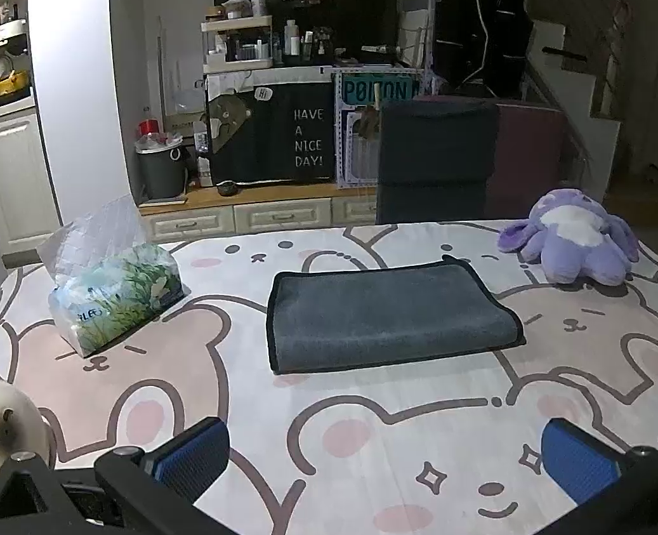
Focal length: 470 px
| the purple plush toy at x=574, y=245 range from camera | 0.636m |
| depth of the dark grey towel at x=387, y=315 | 0.585m |
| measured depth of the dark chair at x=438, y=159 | 1.405m |
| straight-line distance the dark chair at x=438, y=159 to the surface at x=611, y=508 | 1.421m |
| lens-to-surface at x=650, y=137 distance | 2.609m |
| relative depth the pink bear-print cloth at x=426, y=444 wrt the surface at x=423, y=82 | -1.699m |
